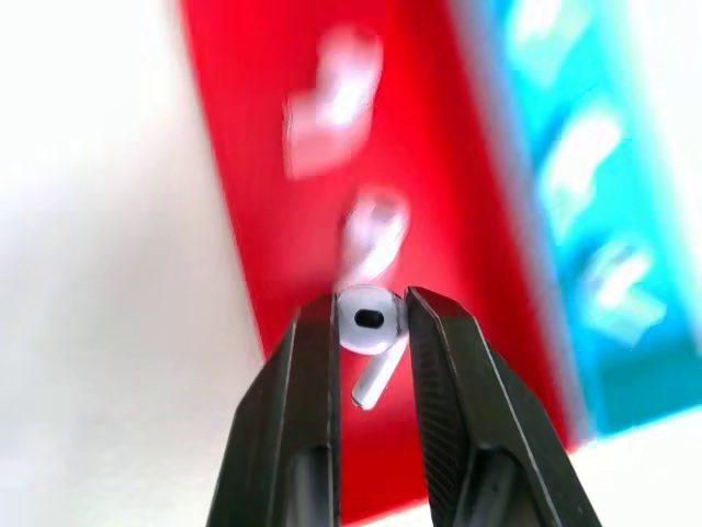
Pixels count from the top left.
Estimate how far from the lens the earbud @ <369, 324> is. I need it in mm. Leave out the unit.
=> 102
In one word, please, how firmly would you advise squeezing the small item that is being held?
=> Gently
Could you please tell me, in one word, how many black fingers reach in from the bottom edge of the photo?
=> Two
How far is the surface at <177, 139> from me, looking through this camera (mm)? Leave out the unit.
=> 166
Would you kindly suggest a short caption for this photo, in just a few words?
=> White earbud held above a red tray
